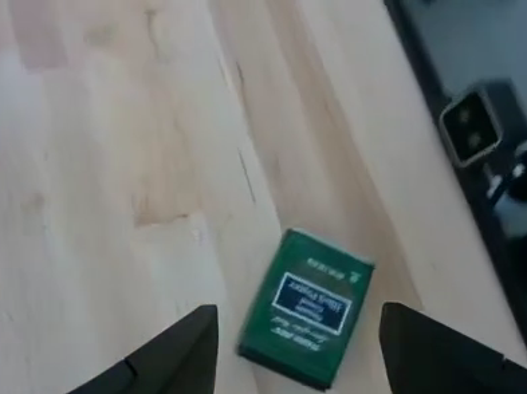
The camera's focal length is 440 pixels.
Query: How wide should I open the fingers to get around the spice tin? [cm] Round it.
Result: 6
